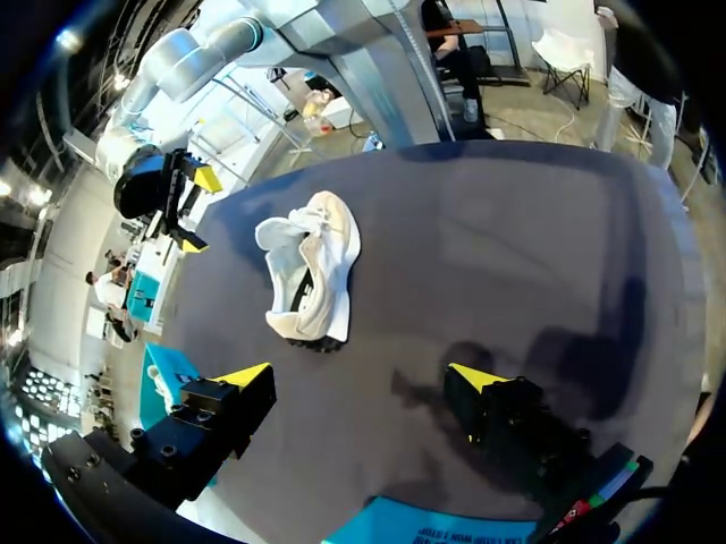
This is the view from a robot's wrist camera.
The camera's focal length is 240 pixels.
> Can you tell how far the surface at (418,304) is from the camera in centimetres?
33 cm
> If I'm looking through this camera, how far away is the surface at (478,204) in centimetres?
34 cm
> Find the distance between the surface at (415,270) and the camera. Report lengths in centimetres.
36 cm
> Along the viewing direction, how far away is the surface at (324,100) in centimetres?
197 cm
